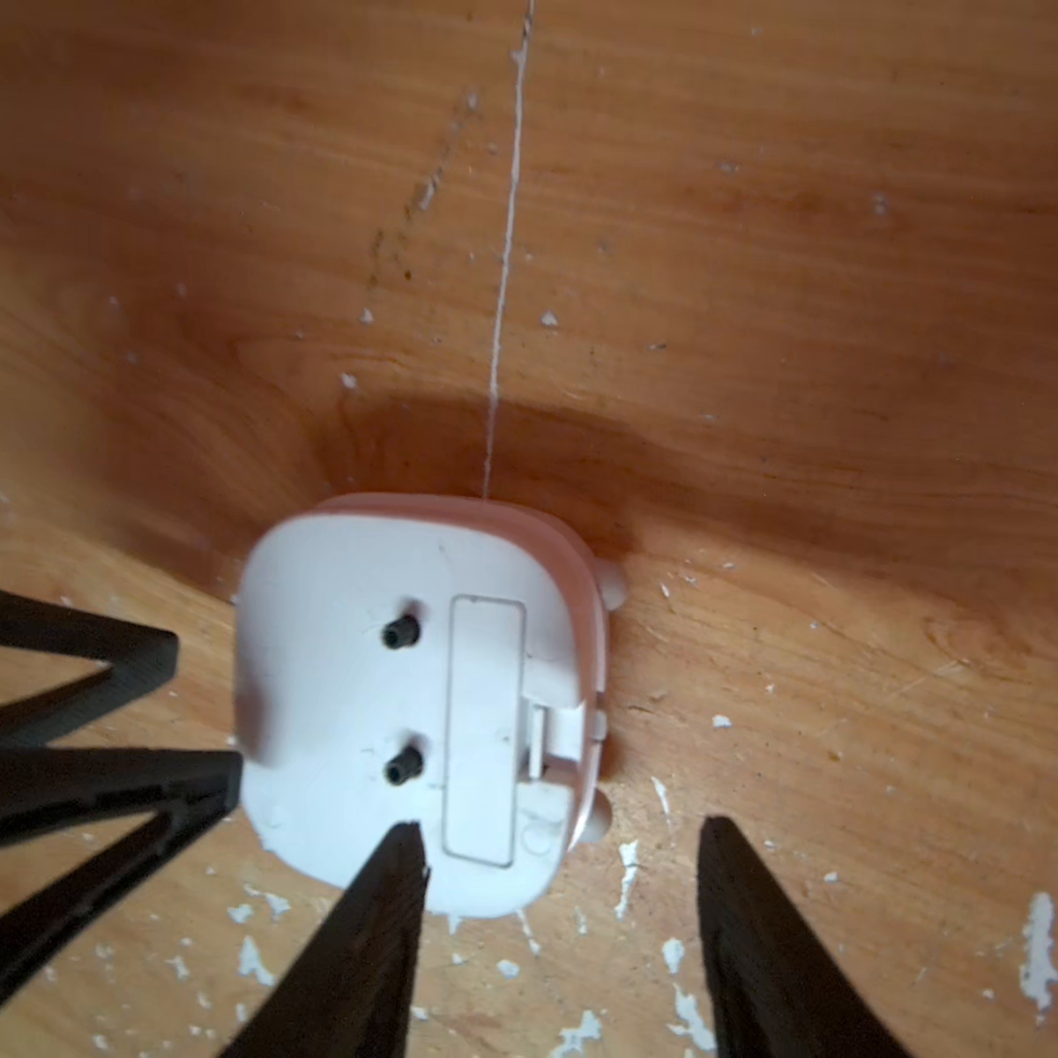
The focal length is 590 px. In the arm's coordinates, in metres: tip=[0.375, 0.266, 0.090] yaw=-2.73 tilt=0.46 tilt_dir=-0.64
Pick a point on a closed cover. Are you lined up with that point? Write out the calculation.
Closed cover: pixel (484, 724)
Going straight down, the gripper lands at: (631, 693)
Error right in the image ≈ -0.029 m
Error up in the image ≈ 0.004 m
Image right, in the arm's axes = (cos(yaw), sin(yaw)) = (cos(-2.73), sin(-2.73)) = (-0.916, -0.400)
Image up, in the arm's axes = (-sin(yaw), cos(yaw)) = (0.400, -0.916)
Move = error right × image right + error up × image up = -0.029 × (-0.916, -0.400) + 0.004 × (0.400, -0.916) = (0.028, 0.008) m
Target = tip + move = (0.375, 0.266) + (0.028, 0.008) = (0.403, 0.274) m
Distance to move = √(0.028² + 0.008²) = 0.029 m
Lined up (within 0.02 m)? 0.029 ≥ 0.02, so no
